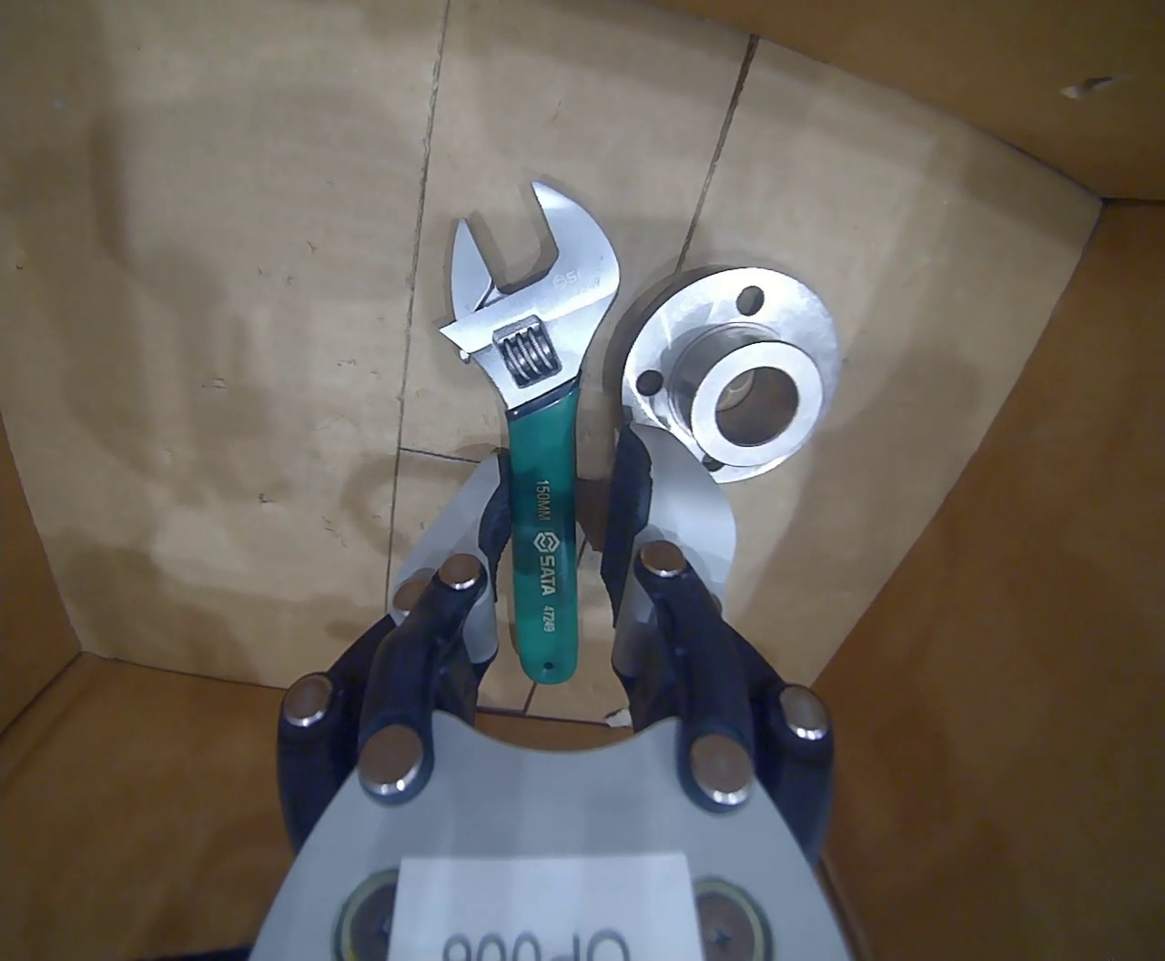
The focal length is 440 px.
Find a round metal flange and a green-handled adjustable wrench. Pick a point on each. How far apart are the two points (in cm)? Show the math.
Round metal flange: pixel (734, 361), depth ~ 9.6 cm
Green-handled adjustable wrench: pixel (528, 338), depth ~ 10.0 cm
Difference across the image ~ 4.6 cm
Depth difference = 10.0 - 9.6 = 0.4 cm
Straight-line distance = sqrt(difference across the image**2 + depth difference**2) = sqrt(4.6**2 + 0.4**2) = 4.6 cm
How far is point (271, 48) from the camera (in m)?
0.079
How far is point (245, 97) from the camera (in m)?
0.083
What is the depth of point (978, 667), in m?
0.119
